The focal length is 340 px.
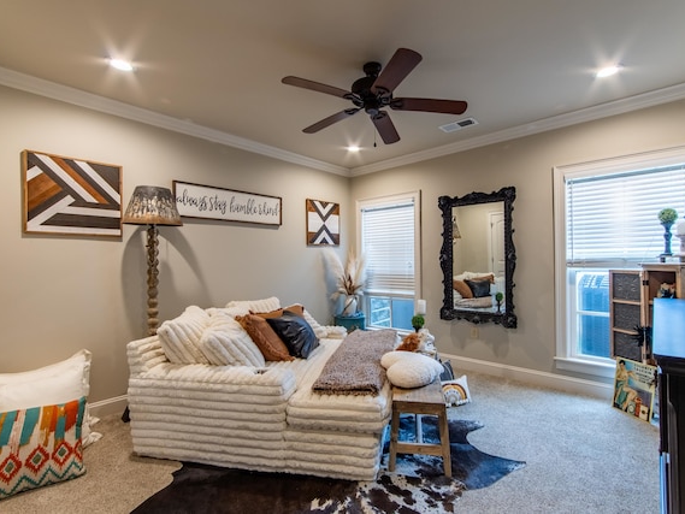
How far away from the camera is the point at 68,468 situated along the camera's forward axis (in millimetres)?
2065

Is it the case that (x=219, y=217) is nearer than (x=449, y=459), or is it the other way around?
(x=449, y=459)

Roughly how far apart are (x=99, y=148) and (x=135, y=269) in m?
1.03

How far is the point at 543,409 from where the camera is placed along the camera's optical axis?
2.77m

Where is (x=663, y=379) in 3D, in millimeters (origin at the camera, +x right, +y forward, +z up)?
(881, 900, -336)

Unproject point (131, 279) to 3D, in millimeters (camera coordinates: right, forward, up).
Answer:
(-1827, 3021, -198)

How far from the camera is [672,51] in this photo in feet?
6.97

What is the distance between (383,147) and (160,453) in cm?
354

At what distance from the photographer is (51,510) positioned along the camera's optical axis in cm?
182

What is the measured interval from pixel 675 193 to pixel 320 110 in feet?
9.91

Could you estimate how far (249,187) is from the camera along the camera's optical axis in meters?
3.87

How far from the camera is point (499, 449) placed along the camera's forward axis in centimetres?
223

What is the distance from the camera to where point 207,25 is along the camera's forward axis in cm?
198

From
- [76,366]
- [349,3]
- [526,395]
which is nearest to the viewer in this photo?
[349,3]

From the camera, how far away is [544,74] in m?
2.42

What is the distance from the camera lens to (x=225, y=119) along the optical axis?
328cm

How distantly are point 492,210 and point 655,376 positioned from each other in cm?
197

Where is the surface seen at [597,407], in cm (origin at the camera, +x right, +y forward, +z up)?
(215, 278, -126)

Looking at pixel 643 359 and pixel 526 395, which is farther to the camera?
pixel 526 395

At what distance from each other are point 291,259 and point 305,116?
1.75 meters

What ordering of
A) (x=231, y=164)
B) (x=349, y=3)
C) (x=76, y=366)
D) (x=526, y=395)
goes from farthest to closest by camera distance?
(x=231, y=164), (x=526, y=395), (x=76, y=366), (x=349, y=3)

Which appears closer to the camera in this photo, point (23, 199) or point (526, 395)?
point (23, 199)

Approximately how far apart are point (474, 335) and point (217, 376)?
2816 mm
